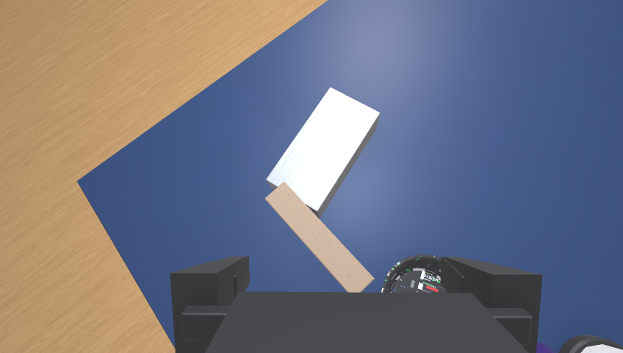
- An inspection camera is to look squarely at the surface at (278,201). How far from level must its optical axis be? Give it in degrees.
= 90
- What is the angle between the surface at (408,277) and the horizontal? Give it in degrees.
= 0
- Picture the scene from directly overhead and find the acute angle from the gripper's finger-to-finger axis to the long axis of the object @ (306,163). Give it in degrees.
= 57
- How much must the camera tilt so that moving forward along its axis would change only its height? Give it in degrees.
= 18
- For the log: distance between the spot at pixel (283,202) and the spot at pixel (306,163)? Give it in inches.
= 5
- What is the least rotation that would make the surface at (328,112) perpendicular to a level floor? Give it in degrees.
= 90
